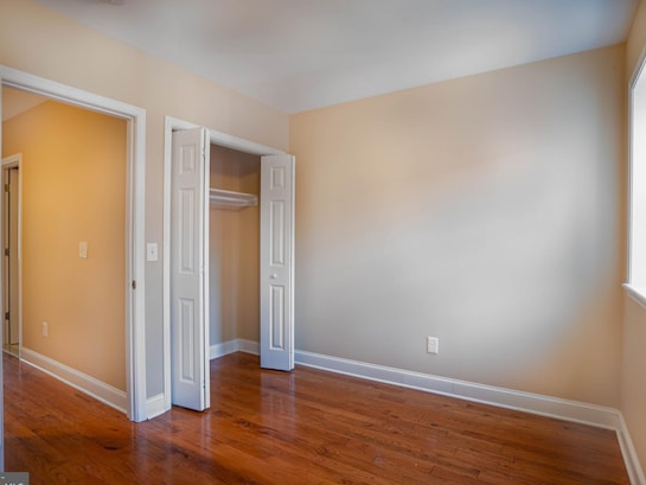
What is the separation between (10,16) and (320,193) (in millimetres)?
2397

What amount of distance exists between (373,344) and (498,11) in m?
2.57

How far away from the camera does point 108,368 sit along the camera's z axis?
9.06ft

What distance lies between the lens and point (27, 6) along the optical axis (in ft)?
6.38

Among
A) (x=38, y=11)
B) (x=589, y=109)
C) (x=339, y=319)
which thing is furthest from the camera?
(x=339, y=319)

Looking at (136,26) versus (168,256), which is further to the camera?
(168,256)

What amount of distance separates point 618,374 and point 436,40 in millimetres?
2447

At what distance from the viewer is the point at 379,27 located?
86.5 inches

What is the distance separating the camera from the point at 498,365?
106 inches

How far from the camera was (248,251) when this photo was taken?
403cm

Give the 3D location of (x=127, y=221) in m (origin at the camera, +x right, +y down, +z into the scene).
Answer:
(-1.32, -0.14, 2.46)

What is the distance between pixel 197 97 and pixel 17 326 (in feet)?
10.6

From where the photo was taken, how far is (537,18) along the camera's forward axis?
2.09m

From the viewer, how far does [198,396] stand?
8.51 ft

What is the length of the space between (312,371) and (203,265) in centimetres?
154

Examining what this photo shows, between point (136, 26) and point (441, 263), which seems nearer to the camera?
point (136, 26)

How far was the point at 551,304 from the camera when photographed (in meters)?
2.52

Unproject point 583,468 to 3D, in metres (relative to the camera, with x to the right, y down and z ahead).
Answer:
(1.41, 1.23, 1.95)

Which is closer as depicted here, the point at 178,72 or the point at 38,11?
the point at 38,11

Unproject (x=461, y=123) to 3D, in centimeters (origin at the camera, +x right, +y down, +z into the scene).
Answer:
(108, -93, 285)

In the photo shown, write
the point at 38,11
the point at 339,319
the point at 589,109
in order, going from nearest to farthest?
the point at 38,11, the point at 589,109, the point at 339,319

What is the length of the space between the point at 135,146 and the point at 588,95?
9.91 feet

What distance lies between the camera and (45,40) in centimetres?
201
